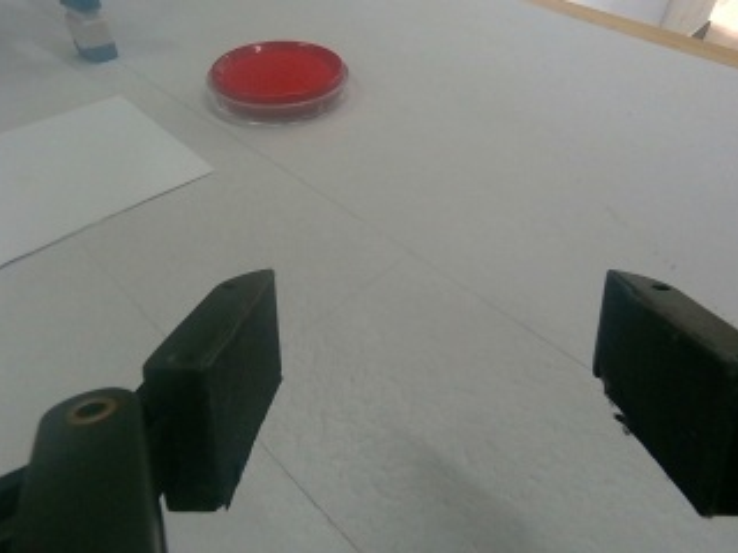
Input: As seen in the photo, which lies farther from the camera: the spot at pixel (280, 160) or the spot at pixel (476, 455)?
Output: The spot at pixel (280, 160).
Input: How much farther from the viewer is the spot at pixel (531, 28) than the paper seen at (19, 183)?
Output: Around 13.3 centimetres.
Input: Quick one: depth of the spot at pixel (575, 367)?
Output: Around 16.5 centimetres.
